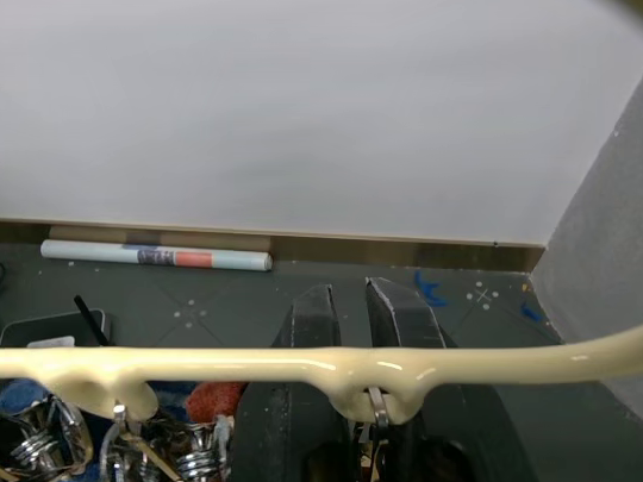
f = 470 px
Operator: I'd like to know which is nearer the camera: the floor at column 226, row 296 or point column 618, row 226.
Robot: Point column 618, row 226.
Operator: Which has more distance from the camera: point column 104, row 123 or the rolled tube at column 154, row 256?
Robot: The rolled tube at column 154, row 256.
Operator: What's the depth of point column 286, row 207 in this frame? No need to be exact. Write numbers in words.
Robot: Ninety-seven centimetres.
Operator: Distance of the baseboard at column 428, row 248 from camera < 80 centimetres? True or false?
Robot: False.
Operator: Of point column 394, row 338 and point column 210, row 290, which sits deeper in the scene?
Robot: Point column 210, row 290.
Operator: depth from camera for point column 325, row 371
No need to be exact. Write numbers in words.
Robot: Six centimetres.
